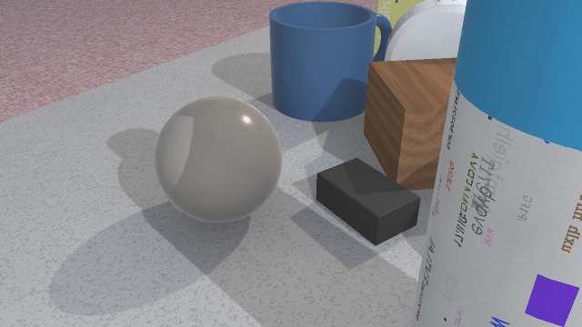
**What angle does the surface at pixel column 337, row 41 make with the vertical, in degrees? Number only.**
0

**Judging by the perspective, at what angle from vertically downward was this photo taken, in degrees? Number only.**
59

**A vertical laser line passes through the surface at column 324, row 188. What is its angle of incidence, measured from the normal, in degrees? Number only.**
90

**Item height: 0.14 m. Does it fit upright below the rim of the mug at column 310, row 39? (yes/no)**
no

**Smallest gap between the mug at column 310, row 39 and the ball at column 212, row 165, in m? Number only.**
0.09

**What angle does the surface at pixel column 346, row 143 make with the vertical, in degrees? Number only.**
90

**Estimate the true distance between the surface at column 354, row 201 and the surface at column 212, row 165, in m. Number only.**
0.08

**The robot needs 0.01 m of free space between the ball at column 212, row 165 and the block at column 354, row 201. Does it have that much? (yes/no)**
yes

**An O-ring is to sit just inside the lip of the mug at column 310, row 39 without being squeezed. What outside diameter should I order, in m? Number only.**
0.07

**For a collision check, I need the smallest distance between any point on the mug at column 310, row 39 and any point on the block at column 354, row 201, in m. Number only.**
0.08

